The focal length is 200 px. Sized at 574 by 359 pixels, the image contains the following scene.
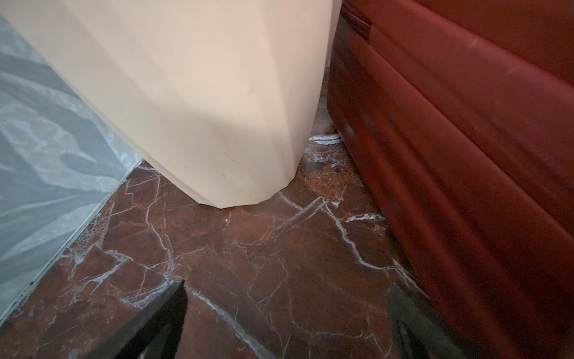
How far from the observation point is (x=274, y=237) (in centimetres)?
18.3

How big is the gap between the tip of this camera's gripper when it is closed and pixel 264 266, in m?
0.078

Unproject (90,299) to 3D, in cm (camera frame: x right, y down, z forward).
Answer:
(-15.4, 9.0, 15.8)

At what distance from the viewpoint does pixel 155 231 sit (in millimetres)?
191

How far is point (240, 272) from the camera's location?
16.6cm

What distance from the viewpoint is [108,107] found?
102 millimetres

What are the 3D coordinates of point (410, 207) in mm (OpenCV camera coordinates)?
(87, 19, 141)

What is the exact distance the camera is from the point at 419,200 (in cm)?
13.0

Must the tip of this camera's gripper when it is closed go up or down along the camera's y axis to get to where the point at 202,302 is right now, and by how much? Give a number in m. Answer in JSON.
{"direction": "down", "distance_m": 0.038}

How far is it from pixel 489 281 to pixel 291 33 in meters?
0.143

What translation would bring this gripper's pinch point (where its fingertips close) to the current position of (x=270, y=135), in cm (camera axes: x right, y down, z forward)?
(-1.0, -7.7, 3.6)

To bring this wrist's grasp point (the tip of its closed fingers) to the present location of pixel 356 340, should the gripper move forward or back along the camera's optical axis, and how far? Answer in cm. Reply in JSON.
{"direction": "forward", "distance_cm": 4.3}

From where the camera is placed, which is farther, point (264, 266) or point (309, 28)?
point (264, 266)

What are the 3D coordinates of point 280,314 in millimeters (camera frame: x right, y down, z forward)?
(-4, 94, 148)

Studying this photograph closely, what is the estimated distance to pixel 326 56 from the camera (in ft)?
0.428

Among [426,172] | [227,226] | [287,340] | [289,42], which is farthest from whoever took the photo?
[227,226]

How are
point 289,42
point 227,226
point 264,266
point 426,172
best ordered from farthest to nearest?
point 227,226 > point 264,266 > point 426,172 > point 289,42

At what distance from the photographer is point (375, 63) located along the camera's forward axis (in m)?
0.135

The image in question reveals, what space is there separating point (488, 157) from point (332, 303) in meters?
0.128

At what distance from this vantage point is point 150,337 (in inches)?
2.84

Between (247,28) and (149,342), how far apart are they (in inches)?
4.53

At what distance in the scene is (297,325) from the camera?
14.4 cm

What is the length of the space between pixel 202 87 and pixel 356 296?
0.165 metres

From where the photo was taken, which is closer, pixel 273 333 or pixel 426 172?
pixel 426 172

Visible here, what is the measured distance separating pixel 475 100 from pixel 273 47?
0.085 meters

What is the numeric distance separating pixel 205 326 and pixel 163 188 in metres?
0.139

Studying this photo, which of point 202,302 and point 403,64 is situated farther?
point 202,302
